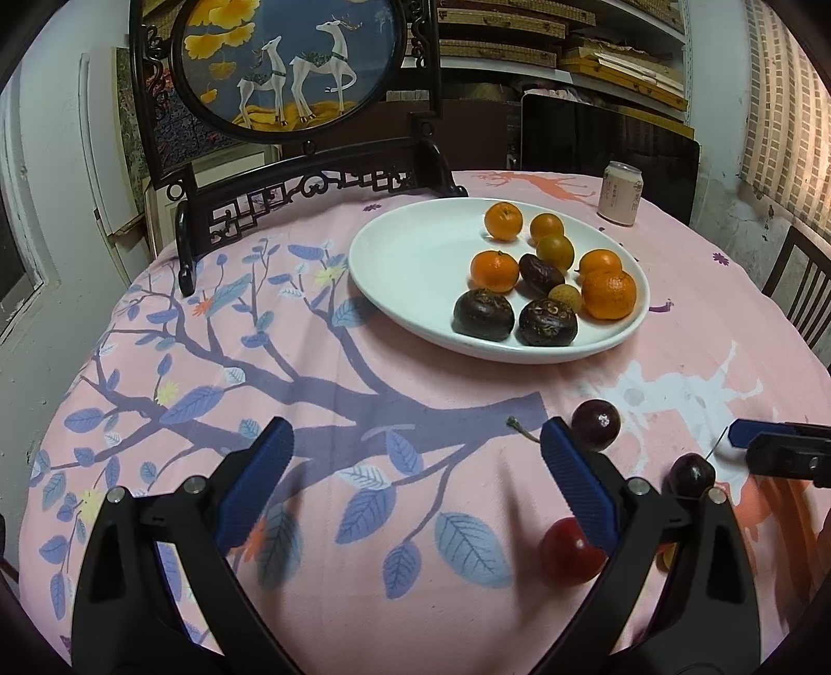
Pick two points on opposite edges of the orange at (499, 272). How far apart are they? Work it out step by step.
True span ≈ 3.8 cm
Edge pixels: (471, 263), (518, 278)
Span in pixels = √((518 - 471)² + (278 - 263)²) = 49 px
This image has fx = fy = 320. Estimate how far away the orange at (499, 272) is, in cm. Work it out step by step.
Distance from the camera = focal length · true span / span in pixels = 320 · 3.8 / 49 = 24.8 cm
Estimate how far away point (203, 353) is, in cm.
21.7
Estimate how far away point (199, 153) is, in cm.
94.6
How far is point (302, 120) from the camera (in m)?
0.317
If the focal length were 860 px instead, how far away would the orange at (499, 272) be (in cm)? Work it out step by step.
Distance from the camera = focal length · true span / span in pixels = 860 · 3.8 / 49 = 66.7 cm
